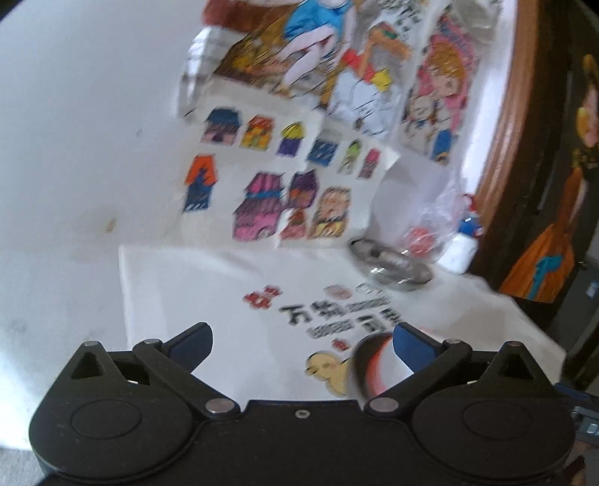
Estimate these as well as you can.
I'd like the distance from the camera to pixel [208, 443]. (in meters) Around 0.046 m
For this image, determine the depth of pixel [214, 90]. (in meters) Around 0.289 m
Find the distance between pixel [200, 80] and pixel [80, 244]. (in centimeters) Around 26.0 cm
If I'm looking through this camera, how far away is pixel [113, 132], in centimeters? Around 24.8 cm
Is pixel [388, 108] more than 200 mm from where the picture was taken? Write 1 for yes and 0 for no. 1
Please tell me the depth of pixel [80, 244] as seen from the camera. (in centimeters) Around 28.4 cm
